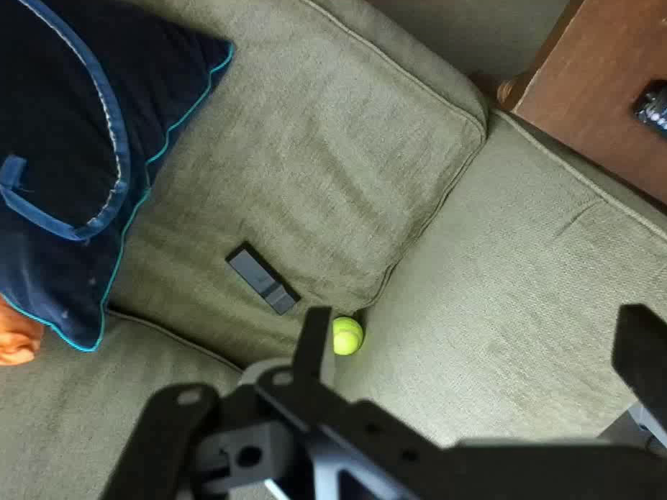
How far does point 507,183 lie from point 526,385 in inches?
10.06

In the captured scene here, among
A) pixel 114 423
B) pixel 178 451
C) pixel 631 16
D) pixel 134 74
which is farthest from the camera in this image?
pixel 114 423

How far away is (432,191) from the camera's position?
80.5cm

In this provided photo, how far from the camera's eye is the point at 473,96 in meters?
0.768

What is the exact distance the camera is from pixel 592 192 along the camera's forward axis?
586 mm

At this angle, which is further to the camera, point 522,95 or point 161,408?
point 522,95

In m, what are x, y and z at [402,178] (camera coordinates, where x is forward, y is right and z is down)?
(0.797, 0.106, -0.109)

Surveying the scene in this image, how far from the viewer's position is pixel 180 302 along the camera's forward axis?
0.885m

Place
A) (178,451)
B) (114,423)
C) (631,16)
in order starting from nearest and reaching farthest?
(178,451)
(631,16)
(114,423)

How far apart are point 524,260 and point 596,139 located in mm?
171

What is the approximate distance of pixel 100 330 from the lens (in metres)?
0.603

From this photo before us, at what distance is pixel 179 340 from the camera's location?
0.887 m

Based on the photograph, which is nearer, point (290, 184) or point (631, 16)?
point (631, 16)

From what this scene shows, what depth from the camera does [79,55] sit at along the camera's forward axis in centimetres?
60.9

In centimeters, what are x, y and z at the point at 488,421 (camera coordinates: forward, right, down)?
(63.2, 19.0, 21.0)

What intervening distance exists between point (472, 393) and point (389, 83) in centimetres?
43.2

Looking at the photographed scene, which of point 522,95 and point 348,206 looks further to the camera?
point 348,206

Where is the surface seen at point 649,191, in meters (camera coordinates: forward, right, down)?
(0.628, 0.393, -0.073)

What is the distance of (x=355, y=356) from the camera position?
2.868ft

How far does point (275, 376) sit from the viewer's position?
11.4cm

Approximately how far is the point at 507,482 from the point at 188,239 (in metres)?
0.813

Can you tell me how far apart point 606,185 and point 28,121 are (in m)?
0.637

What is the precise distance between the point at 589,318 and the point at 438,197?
314 millimetres
